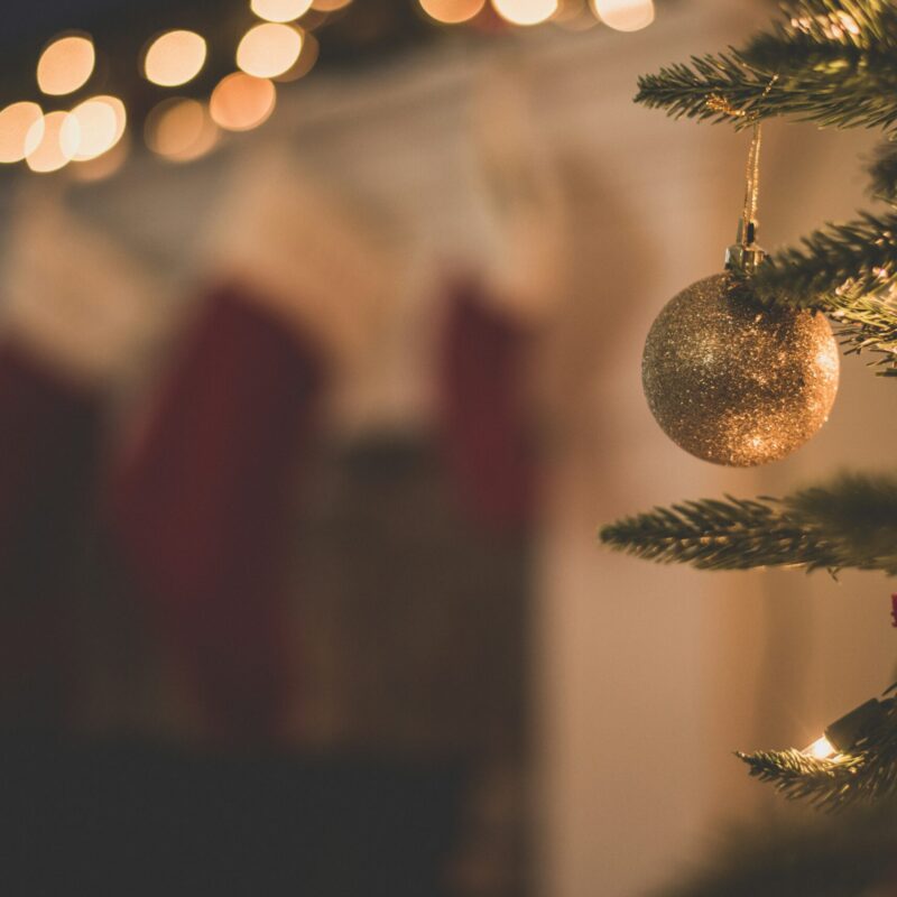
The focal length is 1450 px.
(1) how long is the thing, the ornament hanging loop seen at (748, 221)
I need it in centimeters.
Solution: approx. 6 centimeters
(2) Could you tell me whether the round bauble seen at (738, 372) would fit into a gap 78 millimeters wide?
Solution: yes
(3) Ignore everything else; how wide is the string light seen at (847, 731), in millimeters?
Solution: approx. 9 millimeters
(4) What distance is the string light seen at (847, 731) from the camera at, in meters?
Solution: approx. 0.43 meters
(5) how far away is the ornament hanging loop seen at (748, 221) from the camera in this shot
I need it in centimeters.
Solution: approx. 46 centimeters
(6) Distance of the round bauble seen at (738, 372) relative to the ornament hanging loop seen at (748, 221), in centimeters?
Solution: approx. 5 centimeters
